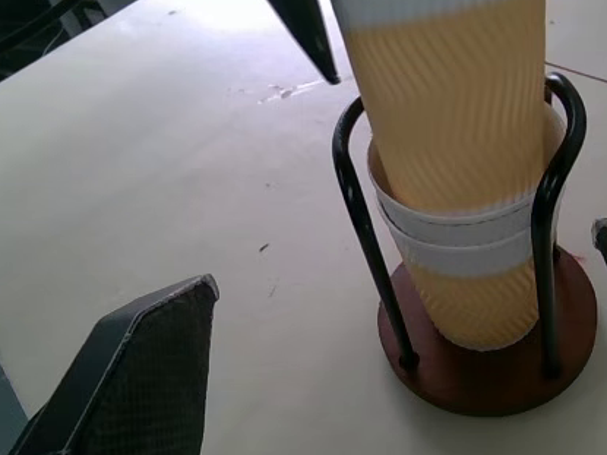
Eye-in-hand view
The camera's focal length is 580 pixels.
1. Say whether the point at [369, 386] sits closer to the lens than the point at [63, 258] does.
Yes
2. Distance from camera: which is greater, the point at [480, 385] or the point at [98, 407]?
The point at [480, 385]
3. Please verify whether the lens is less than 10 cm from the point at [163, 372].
Yes
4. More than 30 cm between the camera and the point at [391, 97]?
No
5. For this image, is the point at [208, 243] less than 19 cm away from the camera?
No
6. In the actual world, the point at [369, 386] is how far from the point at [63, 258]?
24.2 cm
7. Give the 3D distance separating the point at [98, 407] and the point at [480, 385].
20.5 cm
